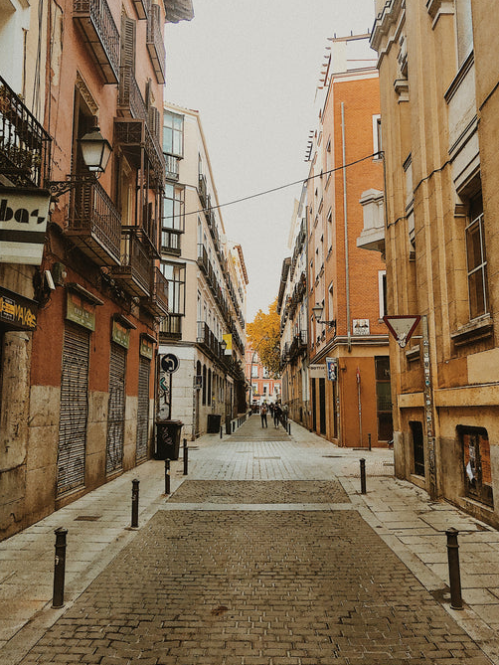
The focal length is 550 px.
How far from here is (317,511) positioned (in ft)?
30.0

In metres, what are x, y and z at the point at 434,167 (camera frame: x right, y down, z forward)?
(3.53, -3.14, 10.48)

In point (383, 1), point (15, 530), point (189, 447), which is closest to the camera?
point (15, 530)

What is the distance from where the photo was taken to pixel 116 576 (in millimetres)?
5776

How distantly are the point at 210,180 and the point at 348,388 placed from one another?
19.7 metres

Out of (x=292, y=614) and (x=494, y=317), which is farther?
(x=494, y=317)

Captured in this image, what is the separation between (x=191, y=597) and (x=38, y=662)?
1599mm

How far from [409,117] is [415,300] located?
14.9ft

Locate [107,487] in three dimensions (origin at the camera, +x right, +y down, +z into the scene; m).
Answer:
(-2.97, 3.26, 11.50)

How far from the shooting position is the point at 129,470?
1422 centimetres

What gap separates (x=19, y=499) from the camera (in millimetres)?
7542

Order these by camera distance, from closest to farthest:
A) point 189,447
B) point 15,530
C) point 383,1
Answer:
point 15,530 → point 383,1 → point 189,447

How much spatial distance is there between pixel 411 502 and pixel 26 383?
22.2ft

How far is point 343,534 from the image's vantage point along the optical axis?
761cm

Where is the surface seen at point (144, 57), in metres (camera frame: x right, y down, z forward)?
(-3.23, -8.49, 16.92)

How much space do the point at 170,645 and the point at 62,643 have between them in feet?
2.73

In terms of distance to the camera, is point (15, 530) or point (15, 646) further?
point (15, 530)

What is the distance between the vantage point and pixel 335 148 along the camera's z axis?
24.1m

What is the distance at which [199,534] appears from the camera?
7.60 meters

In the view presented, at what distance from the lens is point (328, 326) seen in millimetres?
25696

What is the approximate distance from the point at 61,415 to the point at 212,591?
5.15 m

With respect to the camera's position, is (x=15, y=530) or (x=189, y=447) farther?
(x=189, y=447)

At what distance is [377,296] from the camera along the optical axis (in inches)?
896
